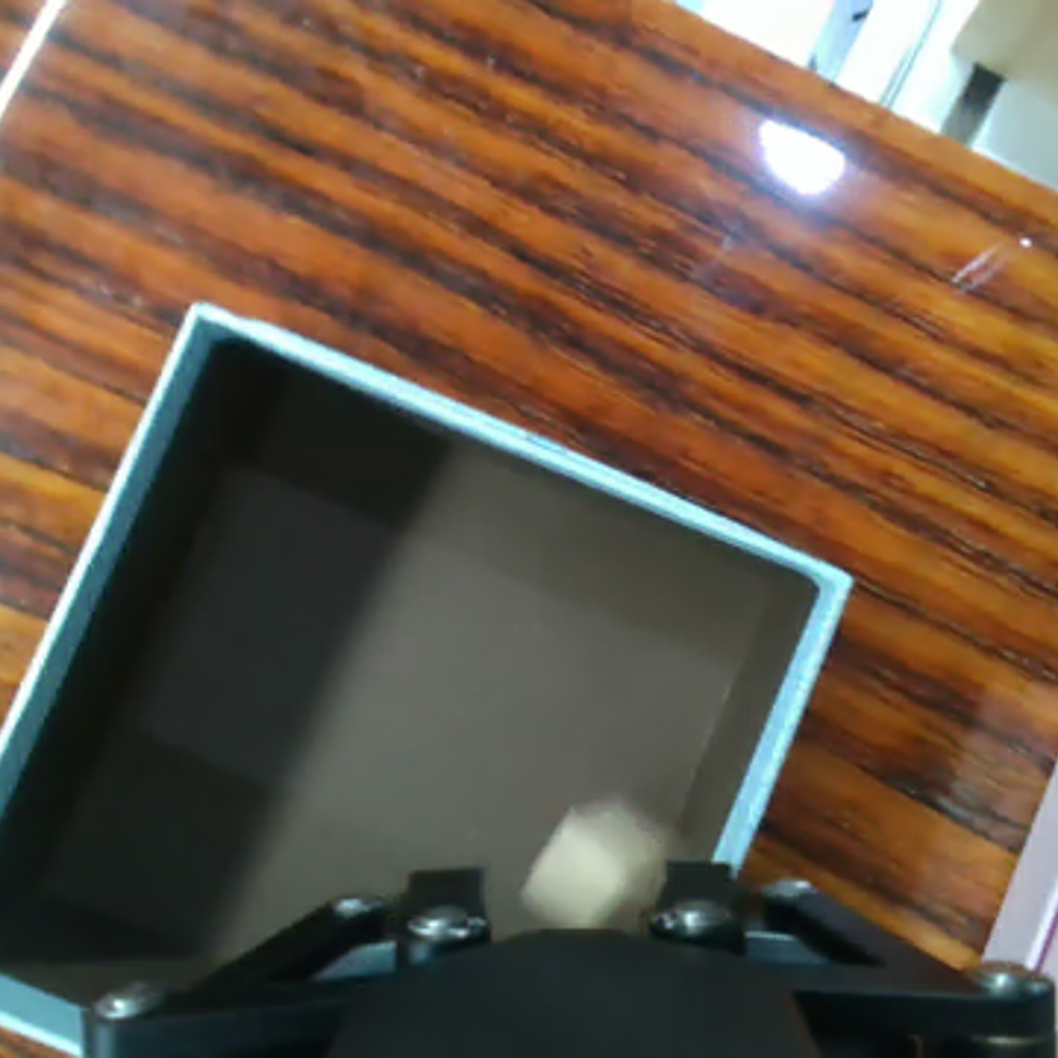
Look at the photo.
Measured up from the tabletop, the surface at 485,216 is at 0.0 centimeters.
